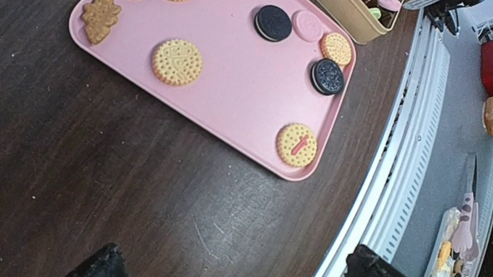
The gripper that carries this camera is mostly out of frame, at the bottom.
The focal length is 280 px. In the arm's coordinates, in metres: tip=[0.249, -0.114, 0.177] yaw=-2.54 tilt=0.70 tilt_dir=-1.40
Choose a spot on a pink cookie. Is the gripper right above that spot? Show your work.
Pink cookie: at (306, 22)
Spot straight below the gripper: (175, 208)
Offset right in the image ≈ 0.154 m
Offset up in the image ≈ 0.222 m
Image right, in the arm's axes = (cos(yaw), sin(yaw)) = (cos(-2.54), sin(-2.54)) = (-0.824, -0.566)
Image up, in the arm's axes = (-sin(yaw), cos(yaw)) = (0.566, -0.824)
Move = offset right × image right + offset up × image up = 0.154 × (-0.824, -0.566) + 0.222 × (0.566, -0.824) = (-0.001, -0.270) m
Goal = tip + move = (0.249, -0.114) + (-0.001, -0.270) = (0.248, -0.384) m
Distance to move = √((-0.001)² + (-0.270)²) = 0.270 m
Lined up (within 0.02 m)? 0.270 ≥ 0.02, so no
